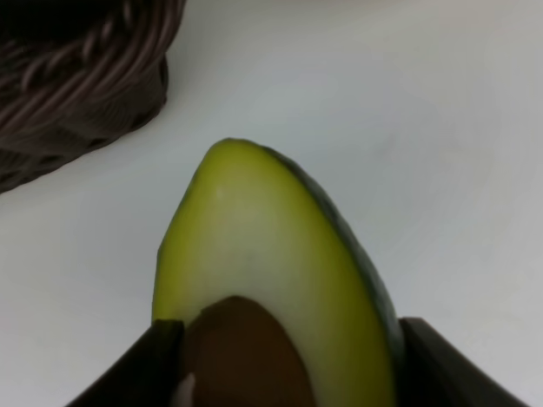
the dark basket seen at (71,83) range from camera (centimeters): 13.6
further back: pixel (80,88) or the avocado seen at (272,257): pixel (80,88)
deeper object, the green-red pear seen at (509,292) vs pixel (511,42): no green-red pear in this image
